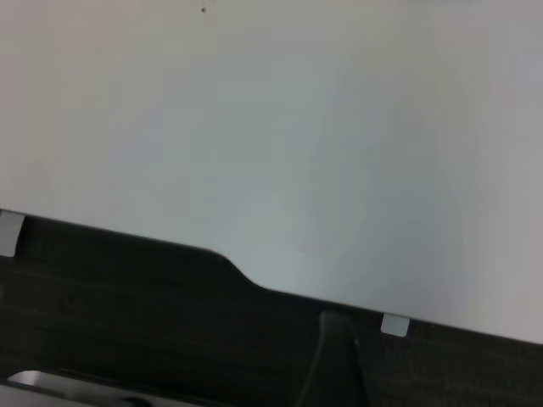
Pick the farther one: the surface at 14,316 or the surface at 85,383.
surface at 14,316

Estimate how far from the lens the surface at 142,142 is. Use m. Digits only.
0.51

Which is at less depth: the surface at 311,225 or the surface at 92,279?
surface at 311,225

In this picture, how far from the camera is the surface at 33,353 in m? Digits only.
1.24

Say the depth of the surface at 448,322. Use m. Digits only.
0.46

